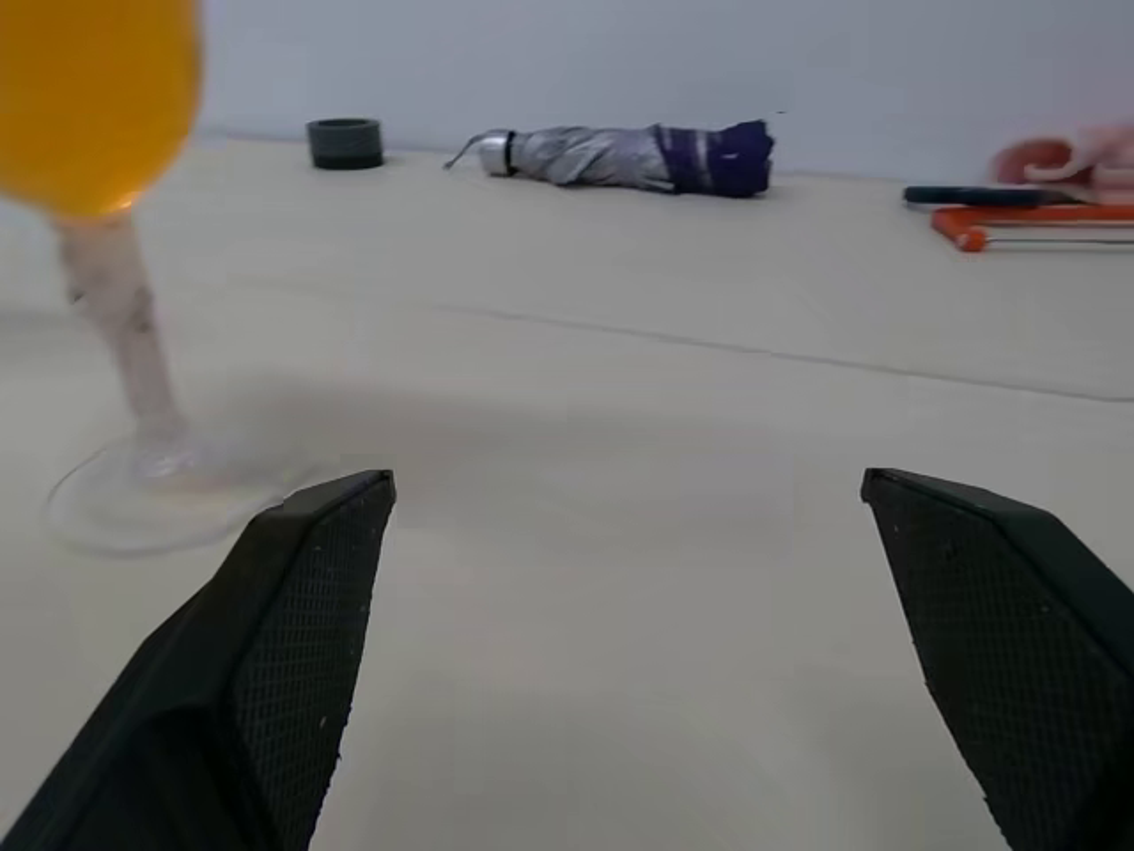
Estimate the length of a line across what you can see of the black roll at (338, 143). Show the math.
Real size ~ 6.4 cm
Edges: (309, 143), (381, 143)
Size in the image = 381 - 309 = 72 px
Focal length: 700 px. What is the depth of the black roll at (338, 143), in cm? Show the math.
Depth = focal length * real size / size in the image = 700 * 6.4 / 72 = 62.2 cm
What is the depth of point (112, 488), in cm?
21.3
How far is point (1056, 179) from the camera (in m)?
0.527
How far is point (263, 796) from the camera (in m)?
0.061
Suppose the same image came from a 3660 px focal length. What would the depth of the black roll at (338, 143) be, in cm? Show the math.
Depth = focal length * real size / size in the image = 3660 * 6.4 / 72 = 325.3 cm
